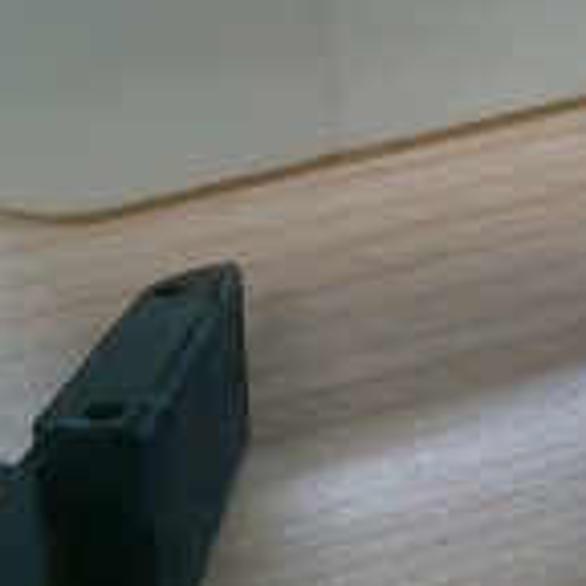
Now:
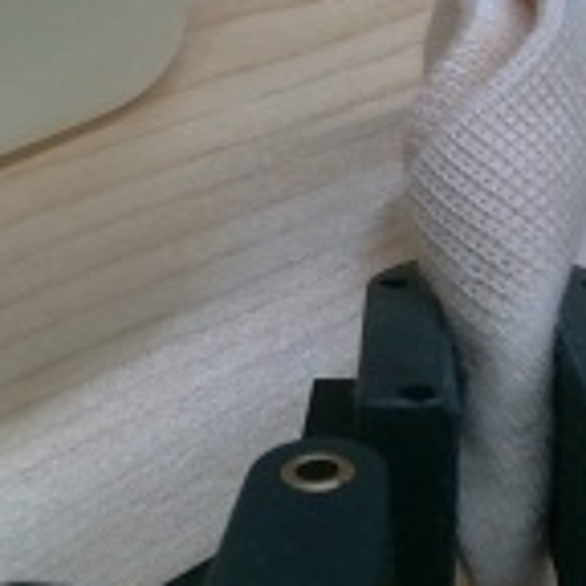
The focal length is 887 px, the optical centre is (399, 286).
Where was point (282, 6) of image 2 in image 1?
out of view
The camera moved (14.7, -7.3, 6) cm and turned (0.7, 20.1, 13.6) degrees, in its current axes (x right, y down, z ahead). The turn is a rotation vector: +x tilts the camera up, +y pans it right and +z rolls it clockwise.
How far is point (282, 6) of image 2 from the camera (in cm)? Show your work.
Same point in image 1: out of view, so can't triangulate
Estimated depth ≈ 17.5 cm
